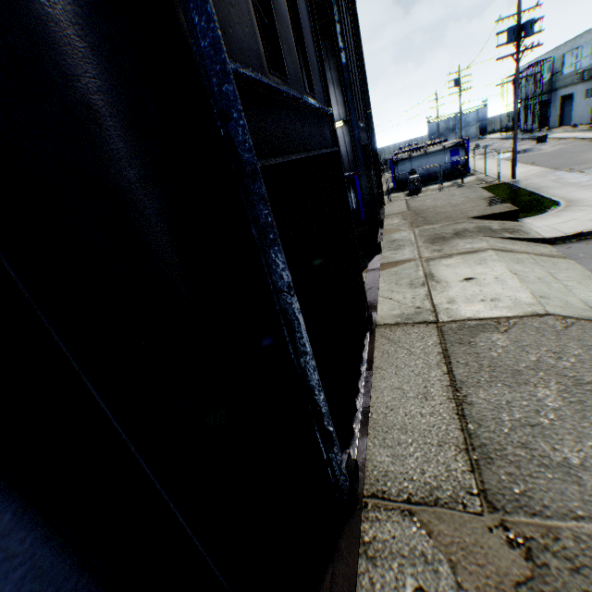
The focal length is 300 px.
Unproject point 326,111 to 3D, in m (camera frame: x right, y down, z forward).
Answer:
(0.59, -3.53, 5.66)

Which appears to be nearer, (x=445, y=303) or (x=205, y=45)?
(x=205, y=45)

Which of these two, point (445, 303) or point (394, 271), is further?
point (394, 271)

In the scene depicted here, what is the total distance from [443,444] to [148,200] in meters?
4.99

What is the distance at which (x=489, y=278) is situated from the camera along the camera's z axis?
27.8 ft

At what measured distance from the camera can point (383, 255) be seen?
12.4 m

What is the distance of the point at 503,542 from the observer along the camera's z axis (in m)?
3.29

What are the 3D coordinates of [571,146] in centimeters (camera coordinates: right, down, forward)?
(2577, -1399, 2772)

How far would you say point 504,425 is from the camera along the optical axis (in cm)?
449

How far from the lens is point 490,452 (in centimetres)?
418

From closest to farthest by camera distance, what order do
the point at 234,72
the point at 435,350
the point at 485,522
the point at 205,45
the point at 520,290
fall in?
the point at 205,45 < the point at 234,72 < the point at 485,522 < the point at 435,350 < the point at 520,290

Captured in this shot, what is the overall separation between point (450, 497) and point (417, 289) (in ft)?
20.1

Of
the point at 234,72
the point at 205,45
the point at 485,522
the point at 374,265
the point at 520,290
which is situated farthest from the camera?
the point at 374,265

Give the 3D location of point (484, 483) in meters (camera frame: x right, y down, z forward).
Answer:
(2.45, 2.44, 3.86)

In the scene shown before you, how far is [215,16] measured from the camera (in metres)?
2.03

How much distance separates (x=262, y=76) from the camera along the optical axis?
2730 millimetres

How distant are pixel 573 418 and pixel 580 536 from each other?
171 cm

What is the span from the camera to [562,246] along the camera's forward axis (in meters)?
10.6

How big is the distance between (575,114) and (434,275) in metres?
48.3

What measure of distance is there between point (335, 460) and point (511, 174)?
25.0 m

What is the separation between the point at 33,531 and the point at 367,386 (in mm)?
5483

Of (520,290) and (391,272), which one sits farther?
(391,272)

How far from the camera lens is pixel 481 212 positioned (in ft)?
47.0
